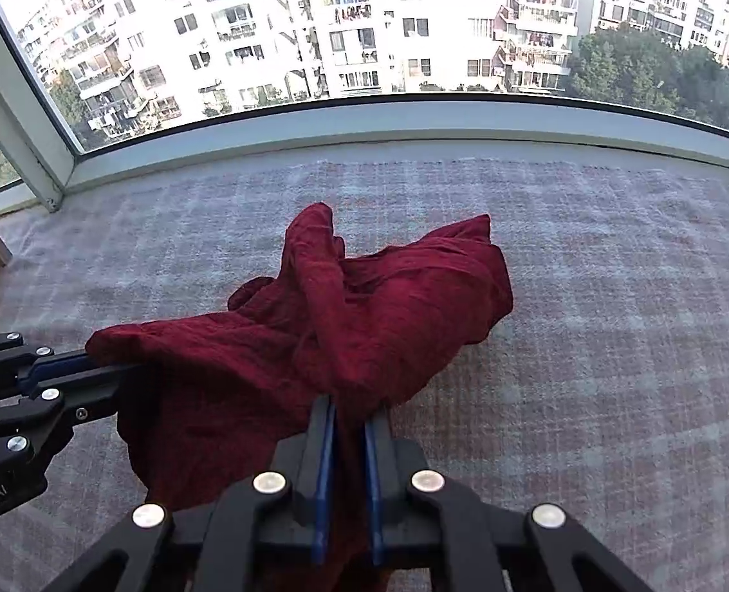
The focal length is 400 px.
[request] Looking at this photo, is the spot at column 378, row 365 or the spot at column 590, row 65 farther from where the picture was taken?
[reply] Out of the spot at column 378, row 365 and the spot at column 590, row 65, the one further from the camera is the spot at column 590, row 65.
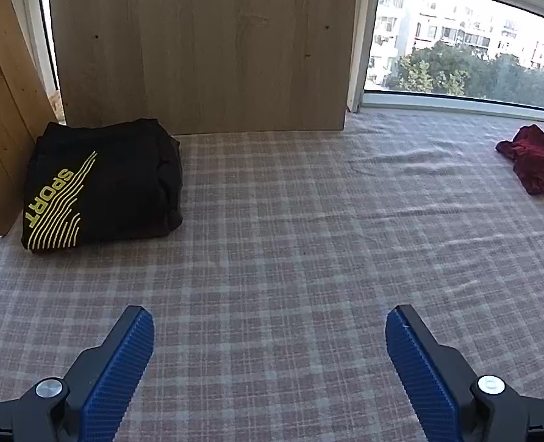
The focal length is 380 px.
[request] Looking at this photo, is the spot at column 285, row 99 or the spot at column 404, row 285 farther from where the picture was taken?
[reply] Out of the spot at column 285, row 99 and the spot at column 404, row 285, the one further from the camera is the spot at column 285, row 99.
